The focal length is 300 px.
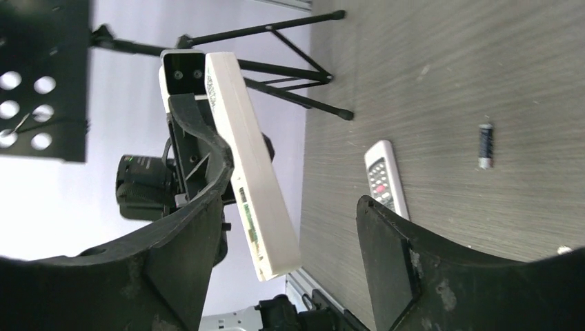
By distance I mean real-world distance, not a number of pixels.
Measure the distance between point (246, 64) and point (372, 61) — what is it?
0.227 meters

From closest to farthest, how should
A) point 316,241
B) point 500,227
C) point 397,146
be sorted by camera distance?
point 500,227, point 397,146, point 316,241

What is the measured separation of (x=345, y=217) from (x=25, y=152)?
0.524 metres

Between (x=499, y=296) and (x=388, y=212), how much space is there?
6.3cm

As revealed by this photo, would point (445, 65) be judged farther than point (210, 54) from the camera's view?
Yes

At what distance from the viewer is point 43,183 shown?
67.3 centimetres

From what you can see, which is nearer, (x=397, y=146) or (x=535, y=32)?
(x=535, y=32)

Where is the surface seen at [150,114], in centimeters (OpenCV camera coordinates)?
(-35.3, -12.7, 72.7)

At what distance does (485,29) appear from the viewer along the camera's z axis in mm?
296

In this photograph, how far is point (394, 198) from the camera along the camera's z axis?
1.297 feet

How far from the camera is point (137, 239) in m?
0.086

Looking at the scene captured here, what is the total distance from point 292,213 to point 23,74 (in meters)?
0.621

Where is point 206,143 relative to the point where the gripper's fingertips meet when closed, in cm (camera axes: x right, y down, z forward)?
(-6.0, -3.4, 6.5)

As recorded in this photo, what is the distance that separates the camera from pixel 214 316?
492 mm

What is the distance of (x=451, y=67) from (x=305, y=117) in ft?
1.559

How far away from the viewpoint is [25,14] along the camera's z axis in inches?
17.52

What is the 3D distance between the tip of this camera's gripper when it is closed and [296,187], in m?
0.678

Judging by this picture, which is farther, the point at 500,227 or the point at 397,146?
the point at 397,146

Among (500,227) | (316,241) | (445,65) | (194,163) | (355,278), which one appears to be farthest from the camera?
(316,241)

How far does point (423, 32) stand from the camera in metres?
0.381

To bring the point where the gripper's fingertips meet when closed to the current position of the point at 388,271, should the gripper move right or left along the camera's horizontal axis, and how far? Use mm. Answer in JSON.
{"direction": "right", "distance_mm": 34}

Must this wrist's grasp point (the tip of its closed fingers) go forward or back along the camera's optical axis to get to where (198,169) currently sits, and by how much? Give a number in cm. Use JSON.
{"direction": "forward", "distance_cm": 7.7}

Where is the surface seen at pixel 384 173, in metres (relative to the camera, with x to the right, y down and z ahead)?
(0.126, 0.010, 0.417)

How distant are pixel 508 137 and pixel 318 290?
0.494 m

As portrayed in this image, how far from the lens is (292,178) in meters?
0.827

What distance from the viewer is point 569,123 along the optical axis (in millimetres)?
225

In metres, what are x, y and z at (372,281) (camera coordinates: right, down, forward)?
(0.031, 0.046, 0.119)
